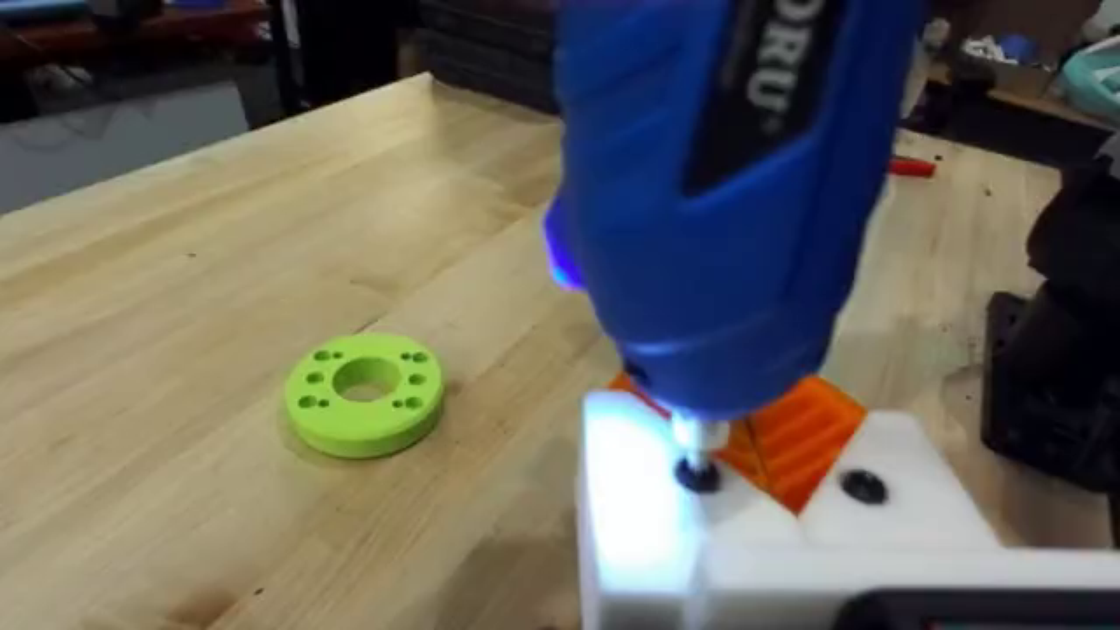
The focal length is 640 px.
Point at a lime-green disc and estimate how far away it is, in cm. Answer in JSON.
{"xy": [363, 391], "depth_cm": 38.8}
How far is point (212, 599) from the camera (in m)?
0.282
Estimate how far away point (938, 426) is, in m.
0.414
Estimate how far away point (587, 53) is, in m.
0.101
